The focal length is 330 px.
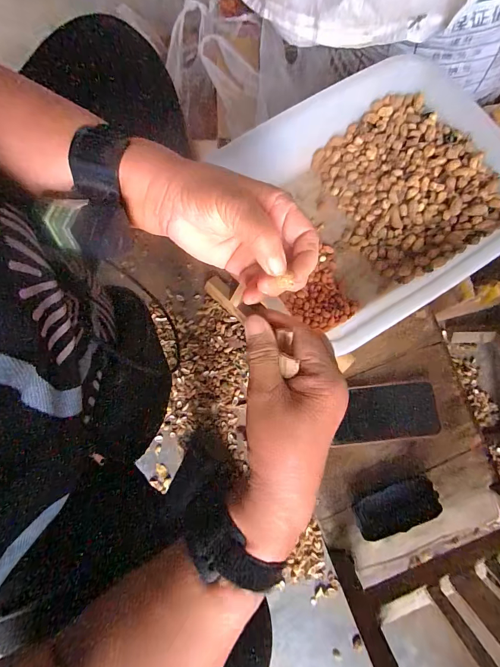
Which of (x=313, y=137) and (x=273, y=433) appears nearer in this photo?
(x=273, y=433)

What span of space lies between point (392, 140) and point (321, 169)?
10.4 cm

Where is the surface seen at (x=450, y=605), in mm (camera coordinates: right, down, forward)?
(217, 292, 374)

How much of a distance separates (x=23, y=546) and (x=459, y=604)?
42.9 centimetres

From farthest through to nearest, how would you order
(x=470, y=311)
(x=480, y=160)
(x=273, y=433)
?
(x=470, y=311) > (x=480, y=160) > (x=273, y=433)

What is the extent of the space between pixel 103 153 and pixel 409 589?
0.54 meters

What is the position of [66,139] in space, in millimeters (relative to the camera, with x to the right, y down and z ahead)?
(-131, -139, 227)

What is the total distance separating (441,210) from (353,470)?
377 millimetres

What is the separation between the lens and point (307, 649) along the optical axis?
684 millimetres

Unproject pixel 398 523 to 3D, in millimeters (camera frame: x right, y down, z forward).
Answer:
(195, 249, 450)

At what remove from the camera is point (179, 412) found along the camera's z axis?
0.77 metres

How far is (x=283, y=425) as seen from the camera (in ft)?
0.70

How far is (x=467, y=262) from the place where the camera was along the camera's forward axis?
1.297ft

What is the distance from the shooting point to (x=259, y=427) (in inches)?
8.51

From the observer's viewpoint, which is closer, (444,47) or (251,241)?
(251,241)

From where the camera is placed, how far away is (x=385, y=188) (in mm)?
456

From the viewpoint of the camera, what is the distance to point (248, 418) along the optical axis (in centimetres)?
22.0

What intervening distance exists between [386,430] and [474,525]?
165 millimetres

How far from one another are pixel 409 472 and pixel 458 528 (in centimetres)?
9.9

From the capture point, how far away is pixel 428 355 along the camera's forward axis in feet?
1.61

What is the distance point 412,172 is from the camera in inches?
17.20

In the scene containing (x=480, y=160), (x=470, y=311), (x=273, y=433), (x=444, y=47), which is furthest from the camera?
(x=470, y=311)

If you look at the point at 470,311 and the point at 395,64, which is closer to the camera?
the point at 395,64
